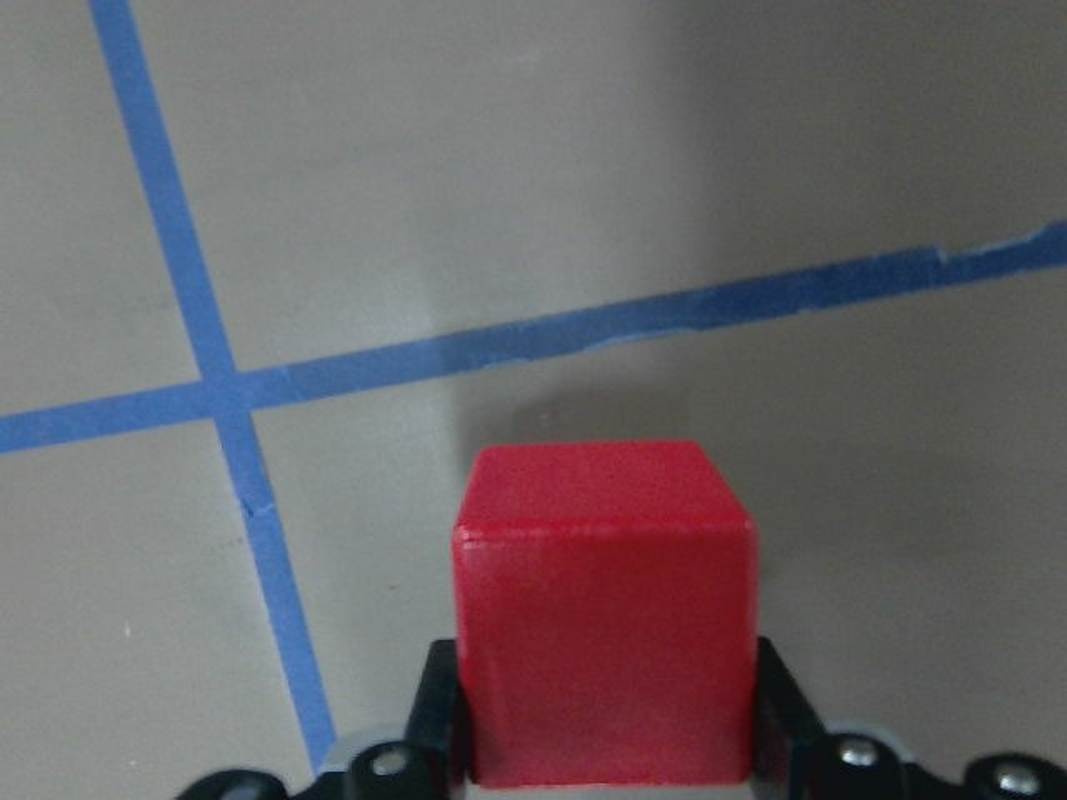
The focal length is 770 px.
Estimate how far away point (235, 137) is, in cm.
18.6
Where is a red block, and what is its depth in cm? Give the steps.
Location: (606, 557)
Opposite edges: (457, 616), (753, 611)
Span in the image = √((753 - 457)² + (616 - 611)²) = 296 px
Physical span ≈ 4.9 cm
Distance from the camera = focal length · physical span / span in the image = 770 · 4.9 / 296 = 12.7 cm
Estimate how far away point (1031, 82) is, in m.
0.168
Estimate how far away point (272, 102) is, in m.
0.184
